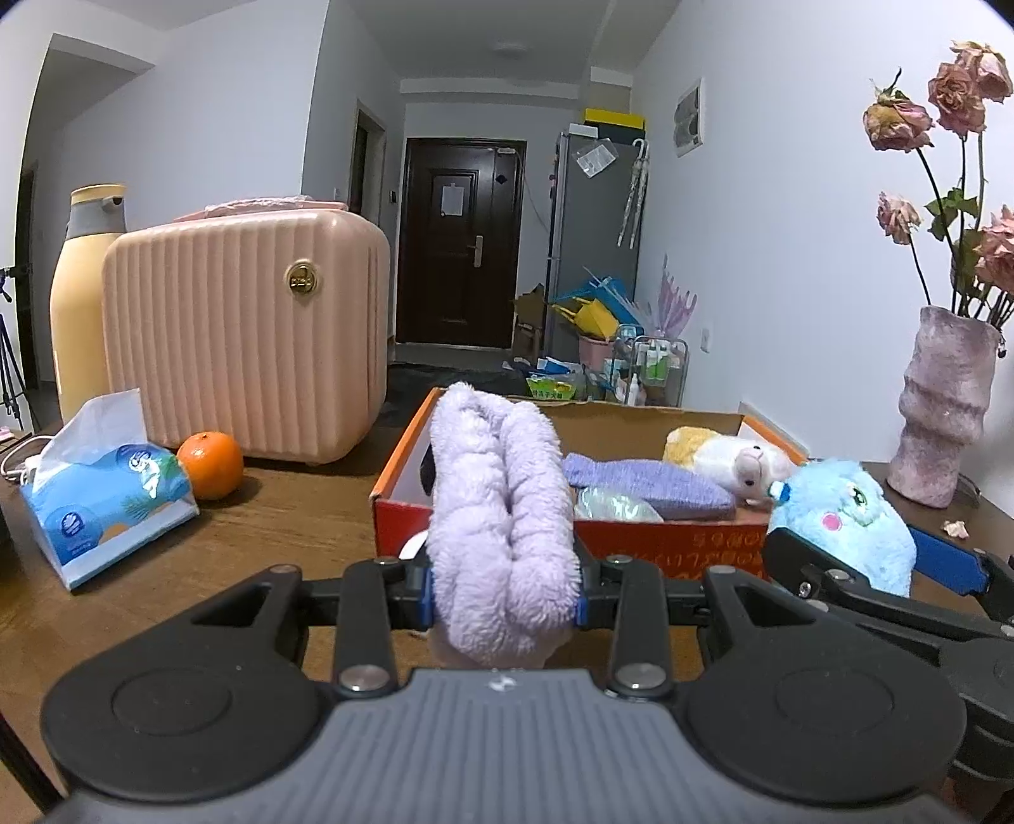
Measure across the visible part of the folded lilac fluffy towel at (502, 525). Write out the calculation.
True size ~ 3.6 cm
Opposite edges: (429, 527), (573, 524)
Size in pixels = sqrt((573 - 429)**2 + (527 - 524)**2) = 144 px
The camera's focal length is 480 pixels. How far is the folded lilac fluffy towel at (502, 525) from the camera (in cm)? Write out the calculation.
Distance from the camera = focal length * true size / size in pixels = 480 * 3.6 / 144 = 12.0 cm
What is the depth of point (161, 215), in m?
2.18
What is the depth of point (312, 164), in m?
2.26
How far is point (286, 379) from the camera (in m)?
0.38
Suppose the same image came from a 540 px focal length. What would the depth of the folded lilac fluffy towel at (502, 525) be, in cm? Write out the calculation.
Distance from the camera = focal length * true size / size in pixels = 540 * 3.6 / 144 = 13.5 cm
